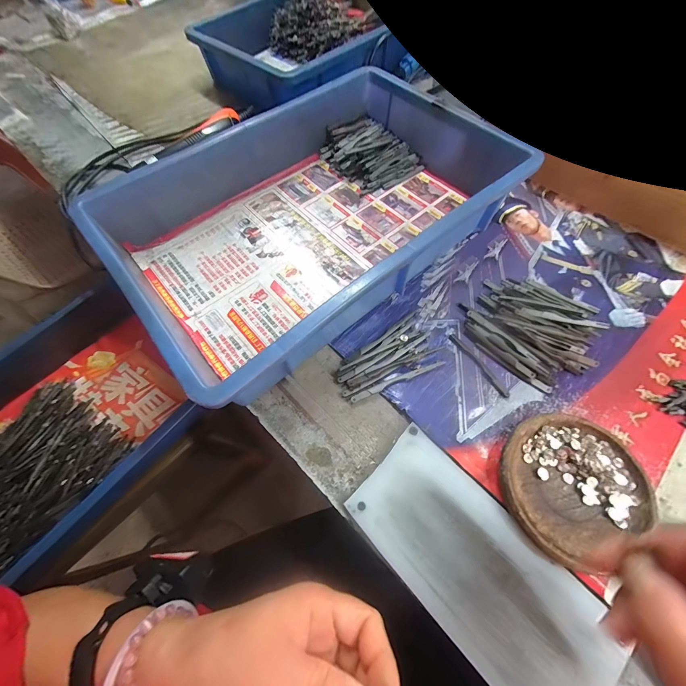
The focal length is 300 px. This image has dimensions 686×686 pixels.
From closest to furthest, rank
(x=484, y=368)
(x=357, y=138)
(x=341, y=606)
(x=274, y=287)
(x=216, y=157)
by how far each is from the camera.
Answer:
(x=341, y=606)
(x=484, y=368)
(x=274, y=287)
(x=216, y=157)
(x=357, y=138)

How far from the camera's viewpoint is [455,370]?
0.995 ft

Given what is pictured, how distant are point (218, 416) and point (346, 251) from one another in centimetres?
53.7

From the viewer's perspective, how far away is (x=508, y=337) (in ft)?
0.990

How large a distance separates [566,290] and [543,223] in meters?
0.106

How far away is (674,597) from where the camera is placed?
5.20 inches

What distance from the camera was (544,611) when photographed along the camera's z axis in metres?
0.214

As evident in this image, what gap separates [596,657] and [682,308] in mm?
349

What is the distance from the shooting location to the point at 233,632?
0.560ft

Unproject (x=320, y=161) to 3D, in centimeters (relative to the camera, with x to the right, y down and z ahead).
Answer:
(-3.4, -27.3, 45.1)

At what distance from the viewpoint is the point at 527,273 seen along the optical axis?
359 millimetres

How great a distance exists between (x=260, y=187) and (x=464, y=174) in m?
0.283

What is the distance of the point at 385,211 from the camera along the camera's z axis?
406 millimetres

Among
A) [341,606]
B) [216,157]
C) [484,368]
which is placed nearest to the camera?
[341,606]

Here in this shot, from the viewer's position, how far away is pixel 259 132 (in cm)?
40.5

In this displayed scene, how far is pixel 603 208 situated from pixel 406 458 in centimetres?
42.4

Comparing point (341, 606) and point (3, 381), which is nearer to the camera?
point (341, 606)

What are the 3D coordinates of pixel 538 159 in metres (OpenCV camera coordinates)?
(0.216, -0.203, 0.333)

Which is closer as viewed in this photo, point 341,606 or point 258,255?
point 341,606

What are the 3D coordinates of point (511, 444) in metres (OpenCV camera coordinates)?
(0.143, 0.086, 0.255)

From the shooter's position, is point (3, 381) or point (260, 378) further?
point (3, 381)

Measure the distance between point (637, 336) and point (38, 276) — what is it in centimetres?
129.7

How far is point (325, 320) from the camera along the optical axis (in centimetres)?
24.7
